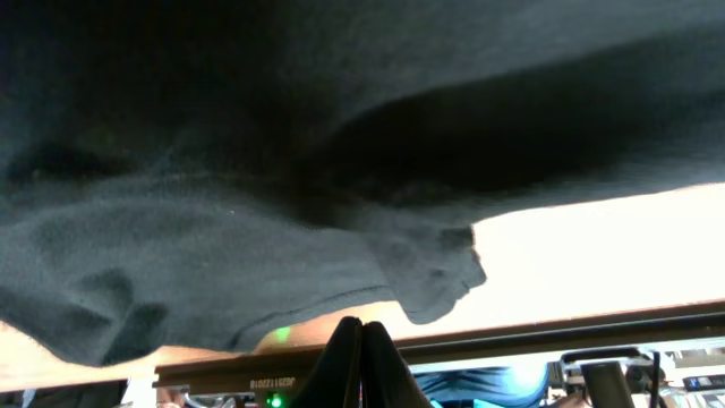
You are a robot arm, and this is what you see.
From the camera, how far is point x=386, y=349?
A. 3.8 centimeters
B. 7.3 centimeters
B
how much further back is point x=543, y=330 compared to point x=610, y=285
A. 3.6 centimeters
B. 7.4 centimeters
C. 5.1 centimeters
B
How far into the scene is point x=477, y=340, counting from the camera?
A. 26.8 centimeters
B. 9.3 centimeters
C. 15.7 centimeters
A
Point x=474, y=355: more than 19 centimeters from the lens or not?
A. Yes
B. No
A
